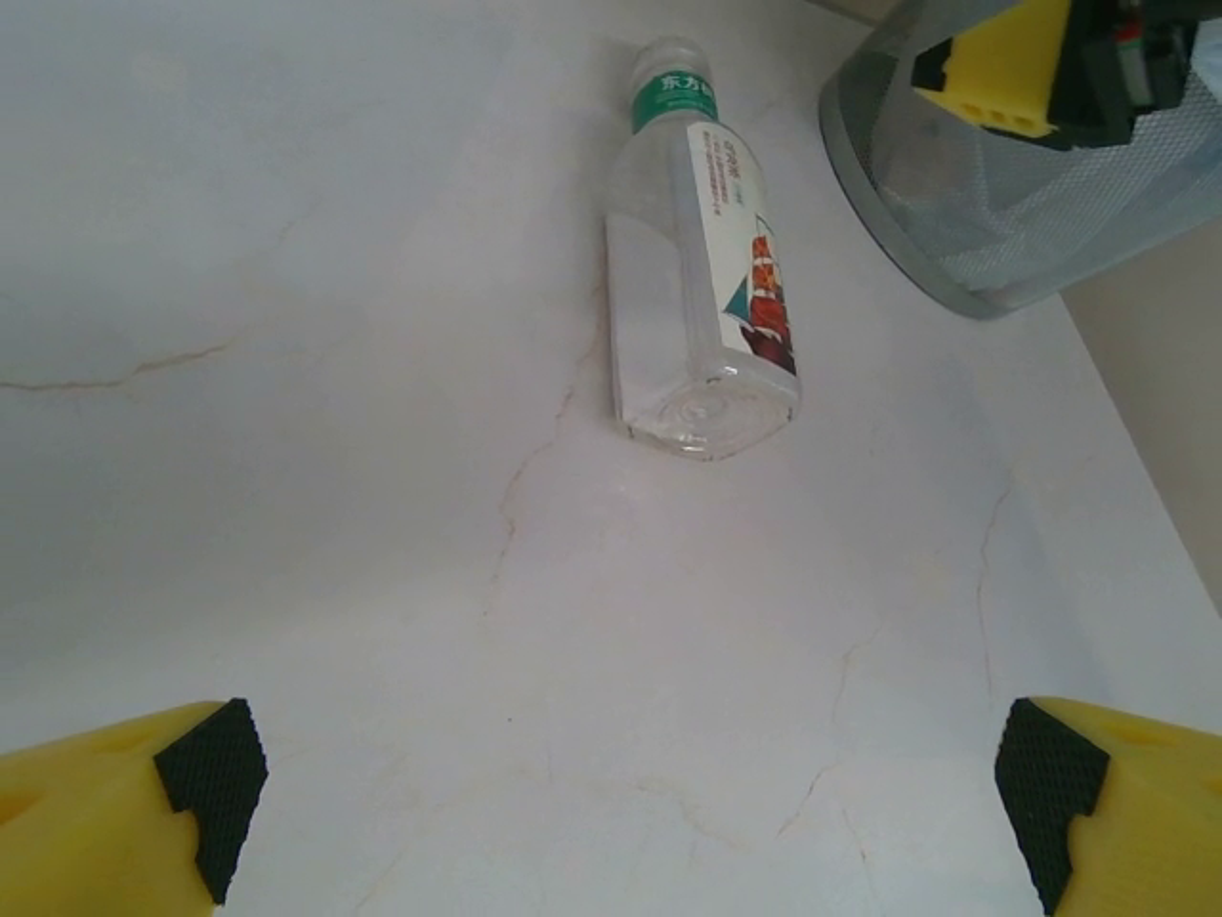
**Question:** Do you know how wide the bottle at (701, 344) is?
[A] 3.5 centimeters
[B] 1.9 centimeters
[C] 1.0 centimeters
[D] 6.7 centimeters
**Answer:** D

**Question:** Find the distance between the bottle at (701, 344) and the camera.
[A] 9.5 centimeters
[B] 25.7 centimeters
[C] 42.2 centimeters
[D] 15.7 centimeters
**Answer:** B

